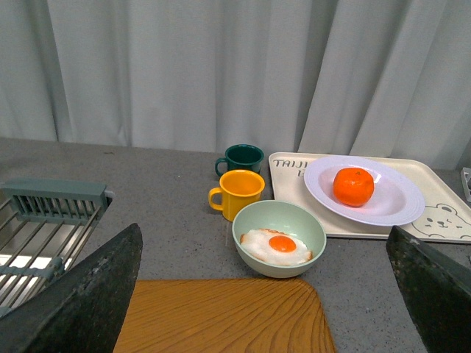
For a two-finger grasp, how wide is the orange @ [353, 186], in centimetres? I'd say 7.4 centimetres.
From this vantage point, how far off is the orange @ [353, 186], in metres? About 0.538 metres from the camera.
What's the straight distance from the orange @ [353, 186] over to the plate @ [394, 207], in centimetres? ~11.2 centimetres
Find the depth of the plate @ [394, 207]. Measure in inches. Depth: 22.7 inches.
